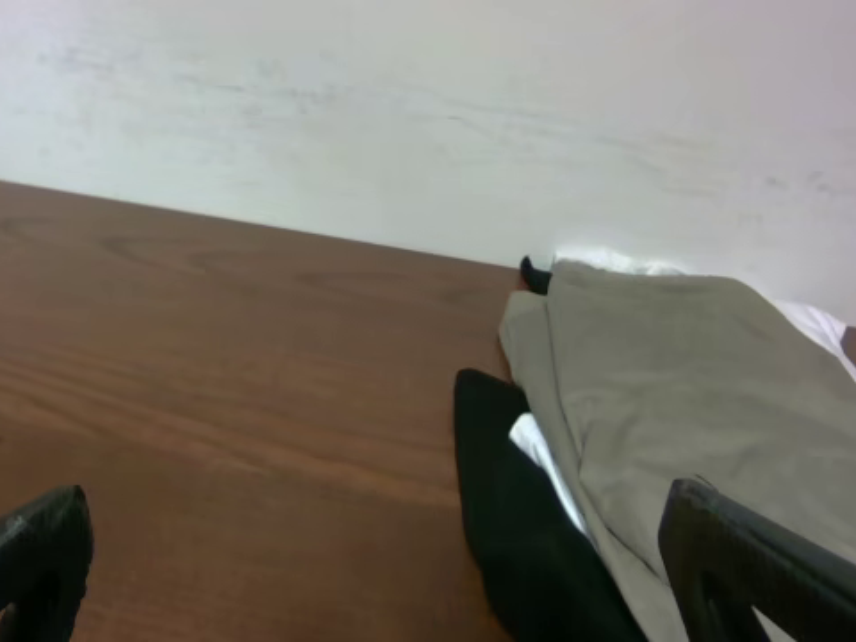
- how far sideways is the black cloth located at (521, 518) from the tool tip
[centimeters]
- Probably 8.0 centimeters to the right.
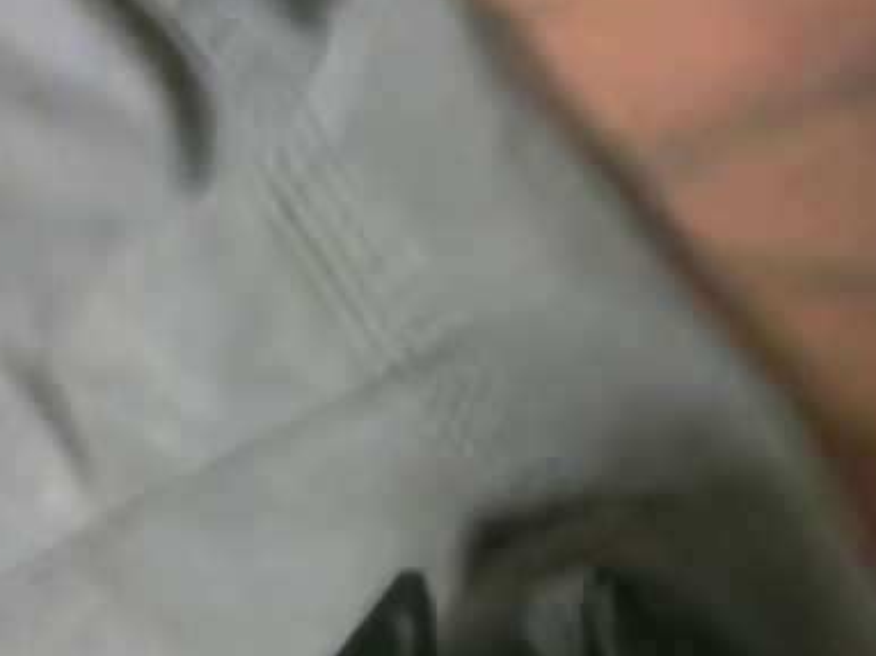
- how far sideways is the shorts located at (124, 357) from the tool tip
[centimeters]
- Probably 7.5 centimeters to the left.
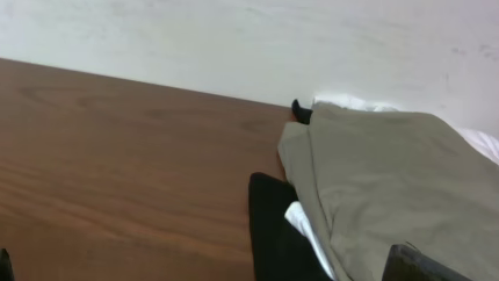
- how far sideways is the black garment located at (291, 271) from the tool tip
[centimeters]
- Probably 7.9 centimeters to the right.
